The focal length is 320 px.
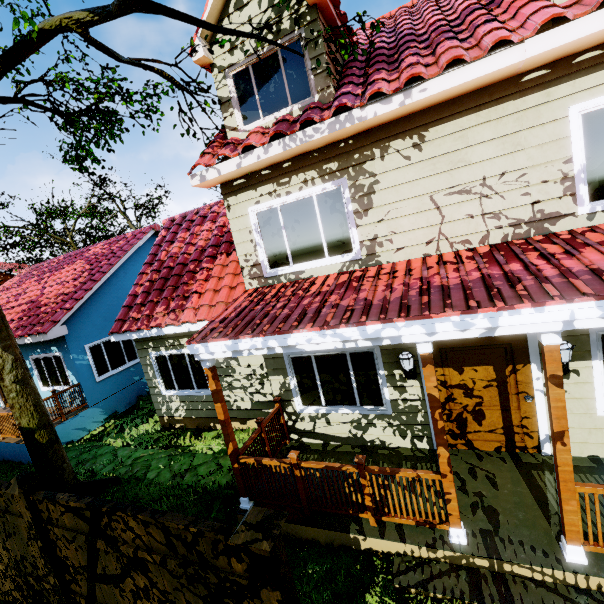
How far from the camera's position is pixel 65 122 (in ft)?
23.4

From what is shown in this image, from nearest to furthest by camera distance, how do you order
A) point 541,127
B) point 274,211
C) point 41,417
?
point 541,127
point 274,211
point 41,417

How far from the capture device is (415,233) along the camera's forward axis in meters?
5.24

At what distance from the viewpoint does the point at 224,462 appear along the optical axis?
7560 mm

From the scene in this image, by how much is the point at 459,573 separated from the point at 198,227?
399 inches

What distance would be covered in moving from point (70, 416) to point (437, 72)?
13367 millimetres

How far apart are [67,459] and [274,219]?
23.1 ft

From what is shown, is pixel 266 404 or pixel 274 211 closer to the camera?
pixel 274 211

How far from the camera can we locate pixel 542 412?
5.17m

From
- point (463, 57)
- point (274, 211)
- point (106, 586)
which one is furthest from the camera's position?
point (274, 211)

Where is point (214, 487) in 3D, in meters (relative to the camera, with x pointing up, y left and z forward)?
(-3.93, 1.86, 6.80)

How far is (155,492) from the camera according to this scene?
23.0 feet

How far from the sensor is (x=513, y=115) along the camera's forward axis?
14.5 ft

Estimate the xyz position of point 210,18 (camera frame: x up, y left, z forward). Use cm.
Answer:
(489, 158, 542)

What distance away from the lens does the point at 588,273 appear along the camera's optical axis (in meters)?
3.36

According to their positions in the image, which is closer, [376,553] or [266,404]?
[376,553]

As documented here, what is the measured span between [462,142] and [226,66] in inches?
169

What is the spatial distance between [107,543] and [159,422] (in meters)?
8.01

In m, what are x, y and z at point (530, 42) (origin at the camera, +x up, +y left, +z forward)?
(3.08, -2.71, 3.82)

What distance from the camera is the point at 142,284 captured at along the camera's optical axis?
1000 centimetres

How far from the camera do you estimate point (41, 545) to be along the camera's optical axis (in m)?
3.91

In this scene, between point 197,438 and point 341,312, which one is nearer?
point 341,312

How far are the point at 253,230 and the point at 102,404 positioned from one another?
379 inches
